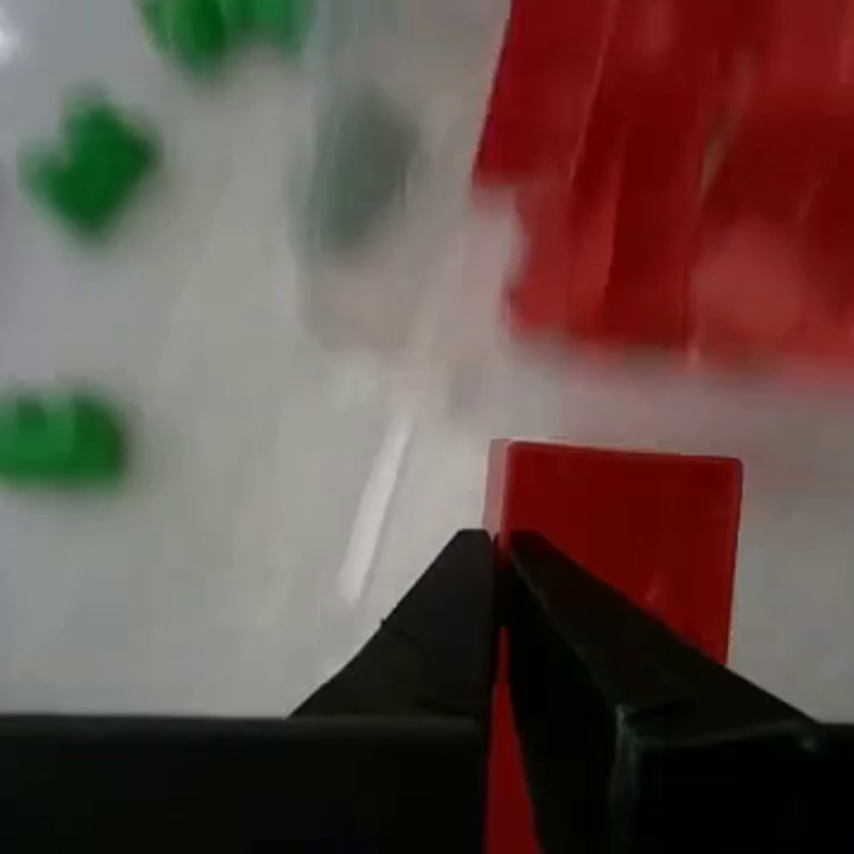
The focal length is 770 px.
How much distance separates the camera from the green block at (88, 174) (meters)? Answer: approximately 0.365 m
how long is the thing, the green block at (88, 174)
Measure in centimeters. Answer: approximately 5.6 cm
